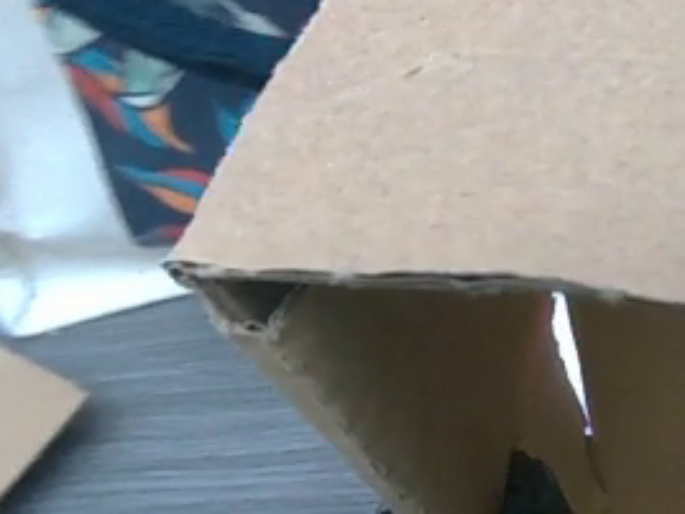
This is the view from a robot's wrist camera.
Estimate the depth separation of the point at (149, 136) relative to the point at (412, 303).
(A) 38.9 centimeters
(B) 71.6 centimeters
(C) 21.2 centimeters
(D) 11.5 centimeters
(C)
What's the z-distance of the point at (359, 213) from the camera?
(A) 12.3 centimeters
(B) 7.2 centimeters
(B)
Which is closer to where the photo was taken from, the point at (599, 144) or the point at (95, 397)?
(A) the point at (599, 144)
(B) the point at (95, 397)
(A)
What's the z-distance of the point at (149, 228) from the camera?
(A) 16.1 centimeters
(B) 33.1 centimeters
(B)
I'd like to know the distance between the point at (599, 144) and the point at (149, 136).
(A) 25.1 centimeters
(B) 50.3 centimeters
(A)
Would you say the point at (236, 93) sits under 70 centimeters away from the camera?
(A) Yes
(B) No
(A)
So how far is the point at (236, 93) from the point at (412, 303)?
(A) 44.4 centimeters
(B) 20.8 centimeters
(B)
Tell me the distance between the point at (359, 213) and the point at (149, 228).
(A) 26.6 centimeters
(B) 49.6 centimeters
(A)
